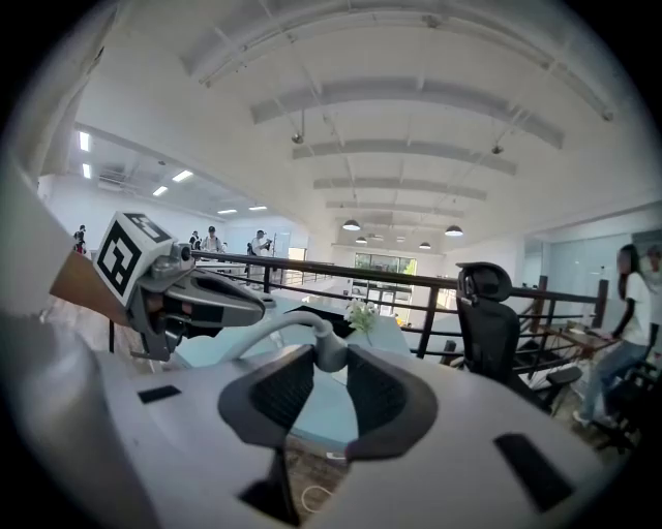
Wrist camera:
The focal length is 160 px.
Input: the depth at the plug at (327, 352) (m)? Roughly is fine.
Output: 0.10 metres
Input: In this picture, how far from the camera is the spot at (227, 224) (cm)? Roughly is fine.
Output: 603 centimetres
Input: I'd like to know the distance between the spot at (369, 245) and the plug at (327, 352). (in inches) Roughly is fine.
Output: 252 inches
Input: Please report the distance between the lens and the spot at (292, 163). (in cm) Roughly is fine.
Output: 376 centimetres
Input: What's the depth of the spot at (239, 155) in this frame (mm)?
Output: 2330 millimetres
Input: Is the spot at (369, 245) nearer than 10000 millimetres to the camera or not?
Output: Yes
